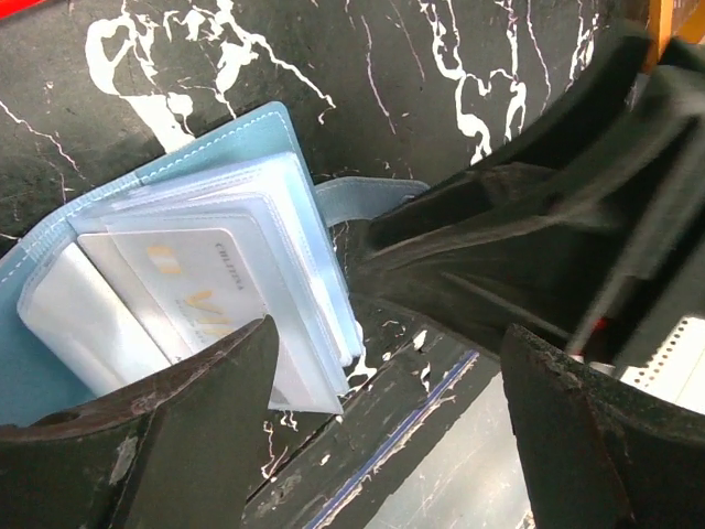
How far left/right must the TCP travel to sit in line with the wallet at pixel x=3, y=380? Left: 0.120 m.
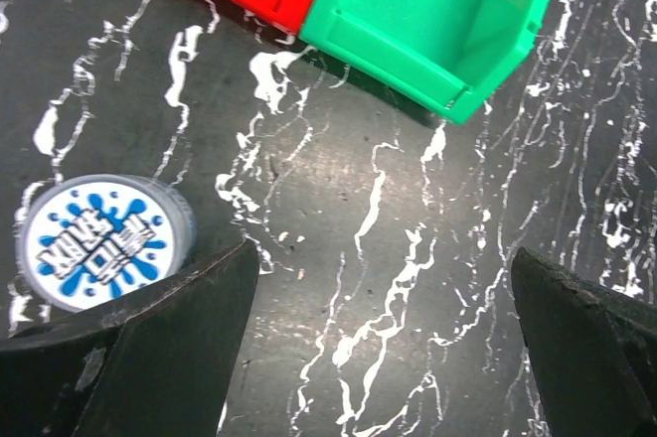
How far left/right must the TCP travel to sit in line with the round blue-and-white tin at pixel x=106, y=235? Left: 0.124 m.
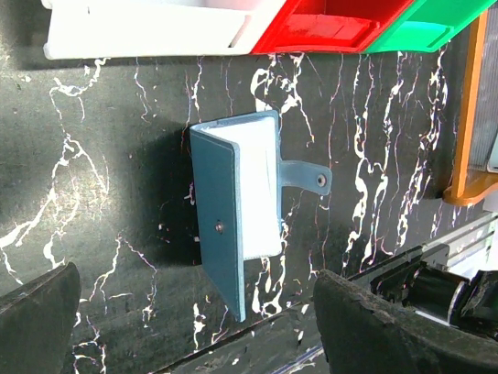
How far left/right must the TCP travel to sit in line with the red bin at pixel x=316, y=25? Right: 0.076 m.
